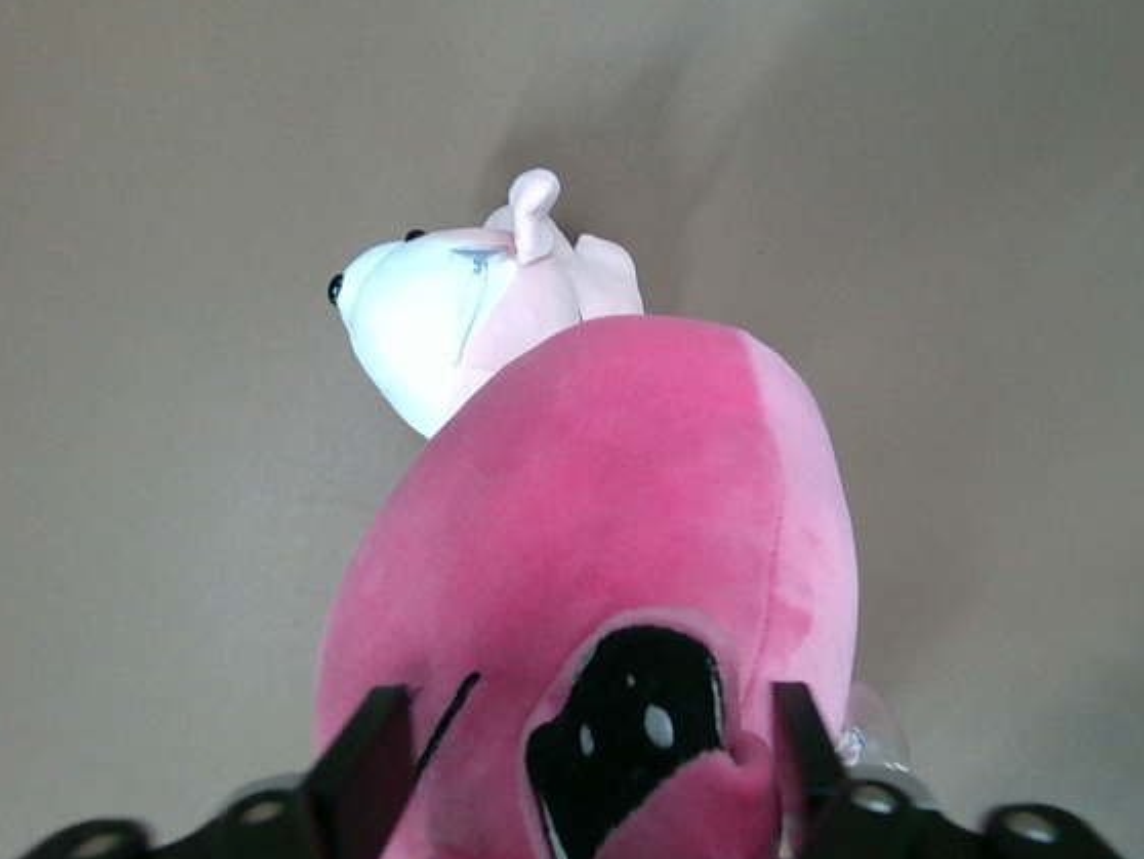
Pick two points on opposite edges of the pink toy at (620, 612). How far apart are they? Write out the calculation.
Actual size: about 11.5 cm
Edge pixels: (333, 612), (855, 612)
Size in pixels = 855 - 333 = 522 px
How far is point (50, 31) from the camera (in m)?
0.448
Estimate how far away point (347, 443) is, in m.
0.538
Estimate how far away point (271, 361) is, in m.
0.517
